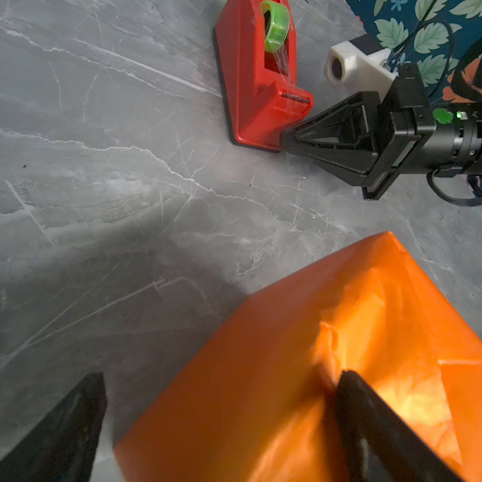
Q: How far to the left or right of where the gripper is pointing is the red tape dispenser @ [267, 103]? Tell me briefly.
A: For the red tape dispenser: 0.043 meters right.
Q: fingertips to the green tape roll @ [276, 12] under 0.5 meters? True or false?
A: True
Q: Going 0.086 meters along the direction the fingers point: short of the red tape dispenser still? True or false?
A: True
